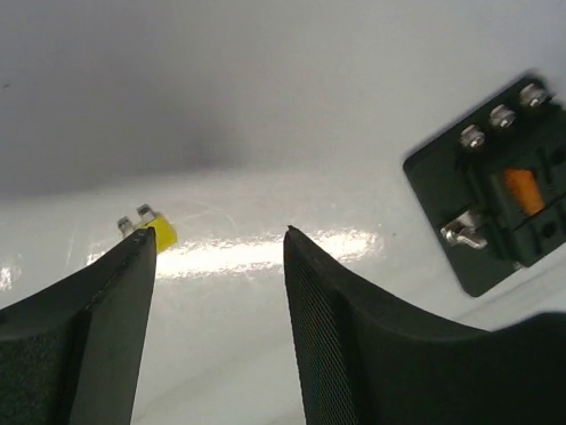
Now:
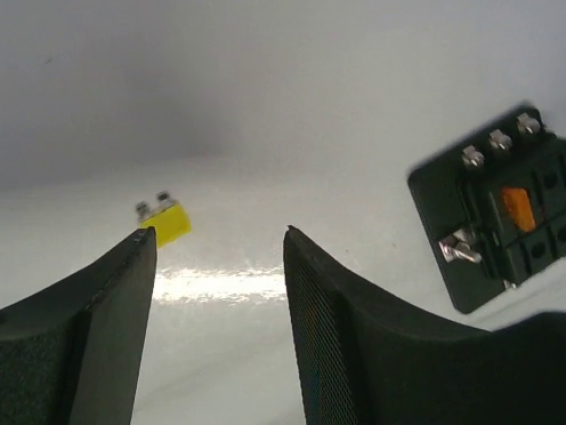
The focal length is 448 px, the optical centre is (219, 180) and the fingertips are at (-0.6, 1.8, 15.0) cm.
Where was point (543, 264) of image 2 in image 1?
[555, 244]
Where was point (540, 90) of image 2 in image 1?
[545, 57]
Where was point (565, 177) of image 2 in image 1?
out of view
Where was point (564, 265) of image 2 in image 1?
out of view
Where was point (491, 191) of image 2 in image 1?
[493, 174]
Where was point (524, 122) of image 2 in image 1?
[528, 95]
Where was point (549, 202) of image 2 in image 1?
[558, 179]
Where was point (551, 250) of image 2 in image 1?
[563, 228]
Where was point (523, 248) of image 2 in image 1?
[532, 229]
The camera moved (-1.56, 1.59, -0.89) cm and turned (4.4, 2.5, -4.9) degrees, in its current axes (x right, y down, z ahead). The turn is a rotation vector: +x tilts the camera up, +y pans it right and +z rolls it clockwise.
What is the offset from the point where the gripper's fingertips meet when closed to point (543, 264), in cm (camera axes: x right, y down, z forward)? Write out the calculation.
Match in image 1: (555, 244)
Lens distortion: small
Corrected for the turn = (555, 244) rotated by (-4.4, -2.5, 4.9) degrees = (523, 304)
Shift in y = 304 − 264 = 40 px
Pixels from centre = 304 − 180 = 124 px
Depth = (focal length × move down − pixels from centre × move ahead) ÷ shift = (448 × 1.59 − 124 × (-0.89)) ÷ 40 = (712.32 − (-110.36)) ÷ 40 = 822.68 ÷ 40 = 20.6 cm
Right of the camera ≈ 15.1 cm
Down from the camera ≈ 3.9 cm
Offset = (right, down, depth) − fingertips = (15.1, 3.9, 20.6) − (-0.6, 1.8, 15.0) = (15.7, 2.1, 5.6) cm
Between the fingers? no
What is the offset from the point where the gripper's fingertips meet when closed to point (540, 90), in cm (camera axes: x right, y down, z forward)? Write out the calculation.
Match in image 1: (545, 57)
Lens distortion: small
Corrected for the turn = (545, 57) rotated by (-4.4, -2.5, 4.9) degrees = (519, 122)
Shift in y = 122 − 90 = 32 px
Pixels from centre = 122 − 180 = -58 px
Depth = (focal length × move down − pixels from centre × move ahead) ÷ shift = (448 × 1.59 − (-58) × (-0.89)) ÷ 32 = (712.32 − 51.62) ÷ 32 = 660.7 ÷ 32 = 20.6 cm
Right of the camera ≈ 15.0 cm
Down from the camera ≈ -4.2 cm
Offset = (right, down, depth) − fingertips = (15.0, -4.2, 20.6) − (-0.6, 1.8, 15.0) = (15.6, -6.0, 5.6) cm
Between the fingers? no
